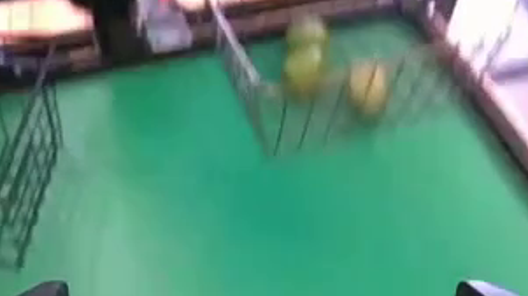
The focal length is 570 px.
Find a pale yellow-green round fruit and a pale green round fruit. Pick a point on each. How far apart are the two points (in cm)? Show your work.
Pale yellow-green round fruit: pixel (367, 70), depth ≈ 64.4 cm
Pale green round fruit: pixel (307, 34), depth ≈ 67.6 cm
Offset in the image plane ≈ 8.2 cm
Depth offset = 67.6 - 64.4 = 3.2 cm
Straight-line distance = sqrt(offset in the image plane^2 + depth offset^2) = sqrt(8.2^2 + 3.2^2) = 8.8 cm
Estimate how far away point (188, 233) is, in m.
0.566
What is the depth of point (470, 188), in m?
0.585
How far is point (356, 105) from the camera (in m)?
0.652
